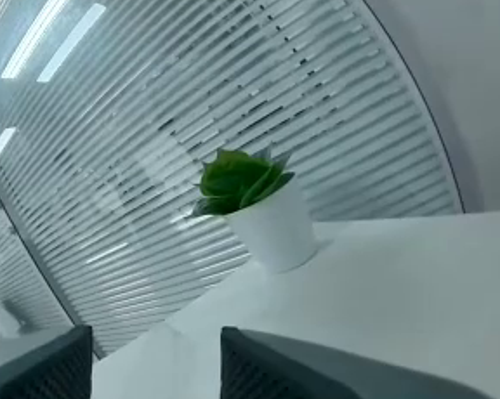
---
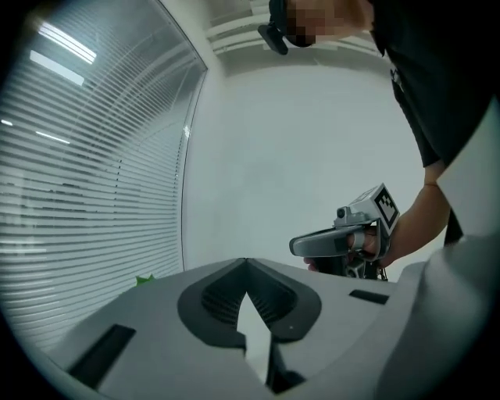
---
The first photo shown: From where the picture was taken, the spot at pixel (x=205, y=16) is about 43.3 cm away.
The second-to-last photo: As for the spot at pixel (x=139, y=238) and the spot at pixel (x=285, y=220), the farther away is the spot at pixel (x=139, y=238).
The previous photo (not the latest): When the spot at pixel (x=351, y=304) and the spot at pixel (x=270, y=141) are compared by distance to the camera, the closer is the spot at pixel (x=351, y=304).
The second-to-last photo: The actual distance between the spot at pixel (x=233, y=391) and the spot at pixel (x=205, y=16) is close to 54.1 cm.
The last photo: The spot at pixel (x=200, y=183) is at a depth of 66.6 cm.
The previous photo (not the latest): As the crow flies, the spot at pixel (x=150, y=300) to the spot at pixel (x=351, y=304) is 56.1 cm.
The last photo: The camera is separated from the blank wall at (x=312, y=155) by 64.6 cm.
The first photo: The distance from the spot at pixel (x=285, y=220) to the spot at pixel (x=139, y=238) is 41.0 cm.
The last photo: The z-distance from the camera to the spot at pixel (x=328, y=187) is 62.1 cm.
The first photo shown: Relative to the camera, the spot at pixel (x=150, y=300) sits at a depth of 63.5 cm.
